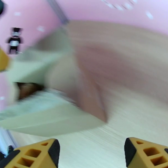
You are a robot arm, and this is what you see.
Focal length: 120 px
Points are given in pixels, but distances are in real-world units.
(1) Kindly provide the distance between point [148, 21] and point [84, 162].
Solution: The distance is about 0.548 m.
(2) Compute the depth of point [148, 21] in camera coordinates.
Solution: Point [148, 21] sits about 0.355 m away.
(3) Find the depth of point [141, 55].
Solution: It's roughly 0.348 m from the lens.
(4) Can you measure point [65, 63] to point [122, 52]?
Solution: Best guess: 0.238 m.
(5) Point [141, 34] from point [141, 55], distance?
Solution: It comes to 0.112 m.
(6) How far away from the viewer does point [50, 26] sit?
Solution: 0.608 m.
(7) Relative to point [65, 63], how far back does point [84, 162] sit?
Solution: About 0.045 m further away.
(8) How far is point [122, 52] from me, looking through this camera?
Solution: Approximately 0.383 m.
